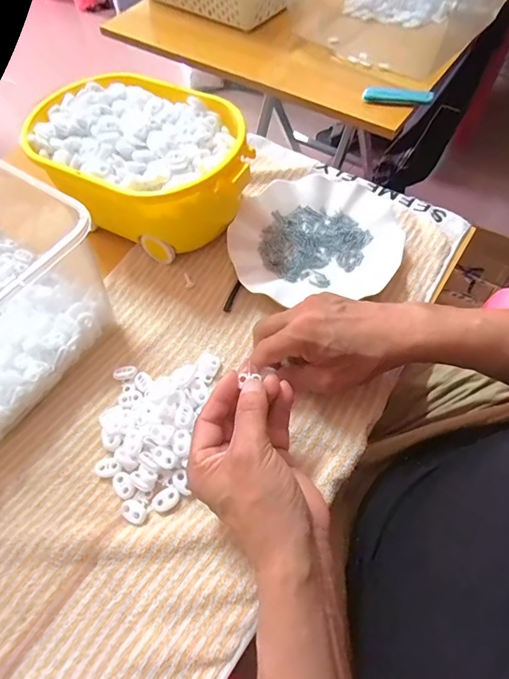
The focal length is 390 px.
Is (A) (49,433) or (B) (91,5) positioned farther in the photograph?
(B) (91,5)

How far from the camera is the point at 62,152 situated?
39.6 cm

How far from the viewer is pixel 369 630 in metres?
0.274

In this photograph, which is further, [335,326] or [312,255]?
[312,255]

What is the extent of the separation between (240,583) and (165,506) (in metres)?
0.082

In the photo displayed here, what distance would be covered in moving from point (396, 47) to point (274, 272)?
1.991ft

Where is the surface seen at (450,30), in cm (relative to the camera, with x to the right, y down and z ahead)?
(34.5, -54.3, 69.3)

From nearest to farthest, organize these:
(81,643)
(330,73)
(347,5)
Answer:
1. (81,643)
2. (330,73)
3. (347,5)

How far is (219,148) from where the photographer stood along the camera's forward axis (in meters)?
0.402

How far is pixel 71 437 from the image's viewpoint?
0.357 metres

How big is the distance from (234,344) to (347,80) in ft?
1.662

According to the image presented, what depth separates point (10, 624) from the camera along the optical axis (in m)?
0.292

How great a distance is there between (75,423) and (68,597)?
0.136 m

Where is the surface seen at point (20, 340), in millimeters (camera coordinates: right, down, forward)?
(-211, 1, 356)

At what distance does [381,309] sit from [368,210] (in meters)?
0.182

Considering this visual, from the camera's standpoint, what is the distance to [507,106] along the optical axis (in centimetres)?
147.1

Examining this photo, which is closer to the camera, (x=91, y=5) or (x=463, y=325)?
(x=463, y=325)

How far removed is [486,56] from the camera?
1.297 metres

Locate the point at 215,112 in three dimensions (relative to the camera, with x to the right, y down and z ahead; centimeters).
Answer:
(-4.3, -24.7, 43.0)

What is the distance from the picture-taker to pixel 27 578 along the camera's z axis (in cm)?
30.6

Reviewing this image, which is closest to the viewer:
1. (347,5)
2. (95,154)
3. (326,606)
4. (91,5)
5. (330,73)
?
(326,606)

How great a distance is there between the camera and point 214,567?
301 millimetres

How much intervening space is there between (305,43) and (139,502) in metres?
0.728
